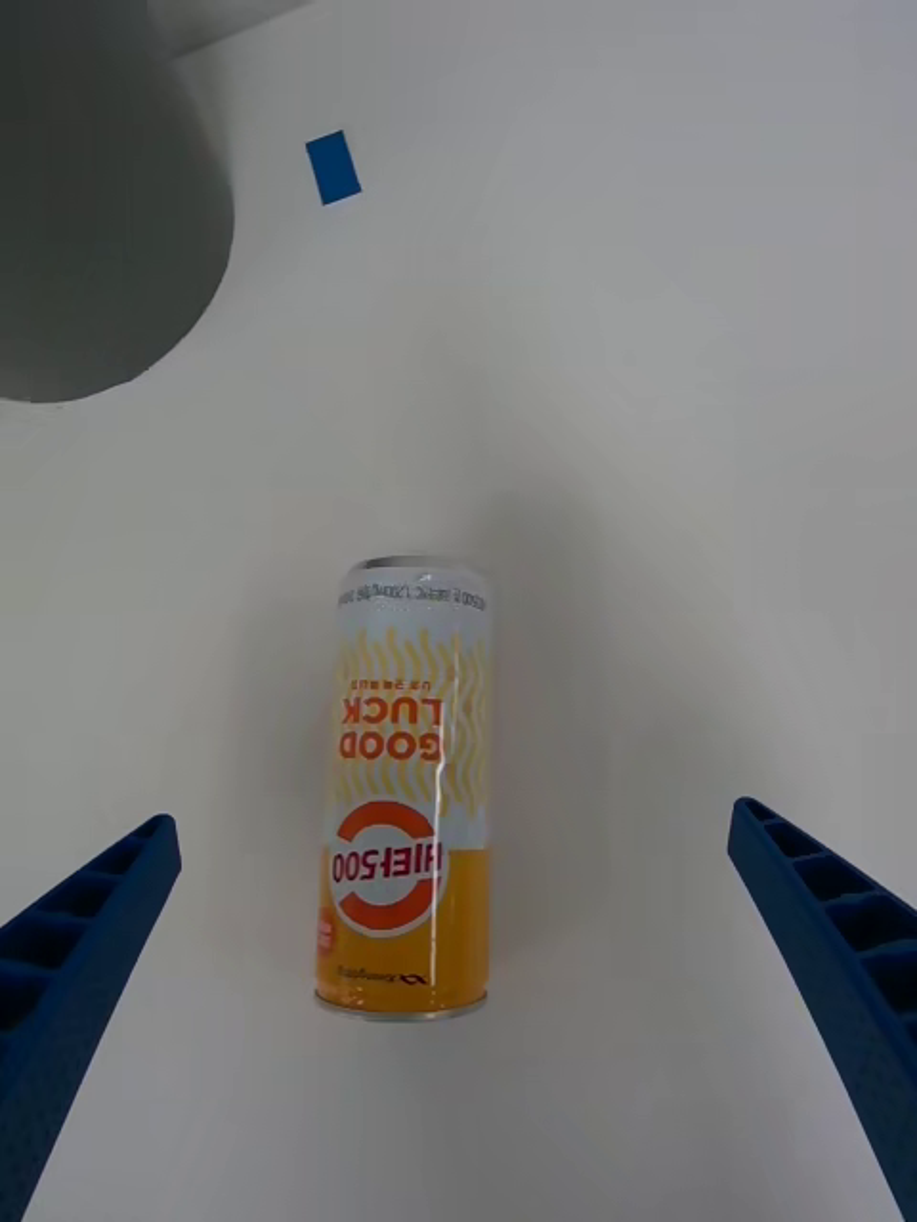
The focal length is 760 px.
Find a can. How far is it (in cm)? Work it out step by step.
Location: (405, 854)
Opposite edges: (402, 1018), (406, 556)
Span in the image = sqrt((406 - 402)^2 + (1018 - 556)^2) = 462 px
Actual span ≈ 13.3 cm
Distance = focal length * actual span / span in the image = 760 * 13.3 / 462 = 21.9 cm
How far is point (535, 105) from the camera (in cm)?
33.3
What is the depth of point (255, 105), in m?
0.358
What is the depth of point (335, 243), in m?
0.331
